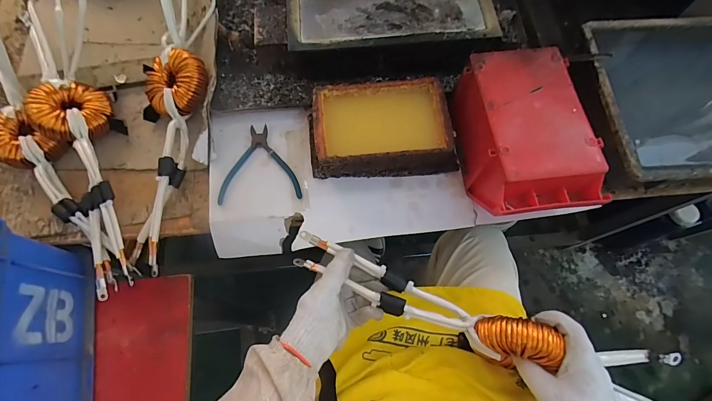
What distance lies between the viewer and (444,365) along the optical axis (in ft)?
1.516

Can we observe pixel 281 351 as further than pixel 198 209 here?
No

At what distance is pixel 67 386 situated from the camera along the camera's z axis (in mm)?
494

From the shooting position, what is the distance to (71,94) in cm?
58.2

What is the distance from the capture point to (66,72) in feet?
1.970

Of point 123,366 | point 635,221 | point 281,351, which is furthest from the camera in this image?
point 635,221

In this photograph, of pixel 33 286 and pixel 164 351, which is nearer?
pixel 33 286

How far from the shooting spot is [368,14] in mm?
579

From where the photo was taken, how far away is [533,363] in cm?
39.9

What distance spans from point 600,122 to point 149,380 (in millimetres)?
816

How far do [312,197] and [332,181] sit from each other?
1.65 inches

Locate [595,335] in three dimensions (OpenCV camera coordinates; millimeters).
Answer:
(869, 488, 1260)

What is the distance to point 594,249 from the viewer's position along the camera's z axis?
4.454 ft

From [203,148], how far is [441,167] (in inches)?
15.06

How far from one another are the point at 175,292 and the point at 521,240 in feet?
3.530

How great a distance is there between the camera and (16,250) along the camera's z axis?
0.453m

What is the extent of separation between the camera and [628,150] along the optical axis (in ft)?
1.666

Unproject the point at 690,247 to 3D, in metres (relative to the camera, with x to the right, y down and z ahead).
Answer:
(1.346, 0.190, 1.399)

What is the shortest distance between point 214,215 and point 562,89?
539 mm

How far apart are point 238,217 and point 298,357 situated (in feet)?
0.806

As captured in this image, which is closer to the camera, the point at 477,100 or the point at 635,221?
the point at 477,100

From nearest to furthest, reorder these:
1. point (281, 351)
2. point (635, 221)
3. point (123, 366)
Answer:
point (281, 351), point (123, 366), point (635, 221)

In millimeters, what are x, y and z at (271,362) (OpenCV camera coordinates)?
(-89, 170, 366)
